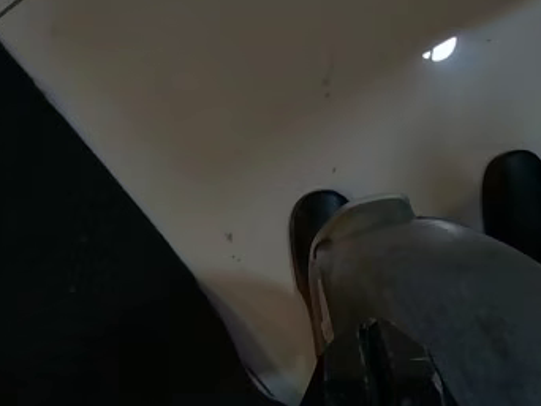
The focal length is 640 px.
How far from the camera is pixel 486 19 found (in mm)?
624

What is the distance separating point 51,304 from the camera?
1.829 feet

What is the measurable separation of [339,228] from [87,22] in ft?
1.228

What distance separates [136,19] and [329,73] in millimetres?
187

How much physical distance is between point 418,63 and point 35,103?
14.18 inches

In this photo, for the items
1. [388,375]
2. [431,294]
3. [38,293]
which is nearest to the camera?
[388,375]

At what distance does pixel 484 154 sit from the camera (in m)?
0.632

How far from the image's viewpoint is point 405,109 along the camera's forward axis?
627mm

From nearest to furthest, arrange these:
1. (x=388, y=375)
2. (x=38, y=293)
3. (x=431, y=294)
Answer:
(x=388, y=375) → (x=431, y=294) → (x=38, y=293)

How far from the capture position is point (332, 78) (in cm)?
62.0

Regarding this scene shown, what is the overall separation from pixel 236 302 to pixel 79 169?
0.196 m

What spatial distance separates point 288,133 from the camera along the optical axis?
624mm

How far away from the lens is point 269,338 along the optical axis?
2.124 feet

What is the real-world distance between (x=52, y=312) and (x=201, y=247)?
0.151m

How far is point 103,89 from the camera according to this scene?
62.4 centimetres

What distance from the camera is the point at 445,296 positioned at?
0.504ft

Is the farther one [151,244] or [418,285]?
[151,244]

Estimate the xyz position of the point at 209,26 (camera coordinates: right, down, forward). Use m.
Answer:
(-0.056, -0.165, 0.620)

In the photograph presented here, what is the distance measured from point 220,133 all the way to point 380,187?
6.49 inches

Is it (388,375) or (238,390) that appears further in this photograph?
(238,390)

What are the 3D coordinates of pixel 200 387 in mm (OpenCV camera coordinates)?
(-65, 172, 578)

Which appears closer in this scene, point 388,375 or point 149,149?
point 388,375

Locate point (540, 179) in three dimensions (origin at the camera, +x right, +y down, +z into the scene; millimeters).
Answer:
(270, -24, 616)
